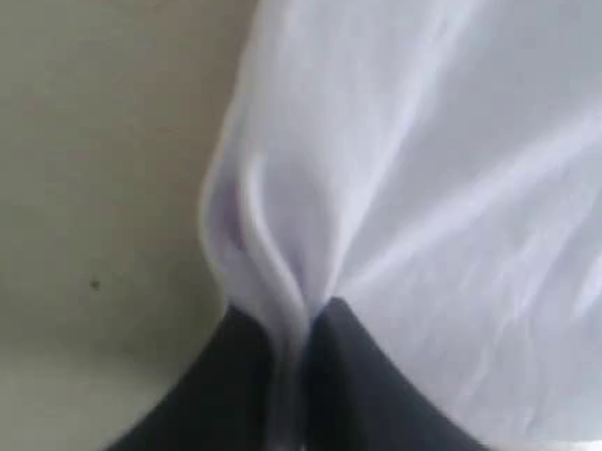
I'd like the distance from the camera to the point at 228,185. Around 0.121 meters
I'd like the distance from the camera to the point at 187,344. Around 0.127 meters
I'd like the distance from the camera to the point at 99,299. Around 0.114 meters
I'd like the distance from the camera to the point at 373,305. Around 0.148 meters
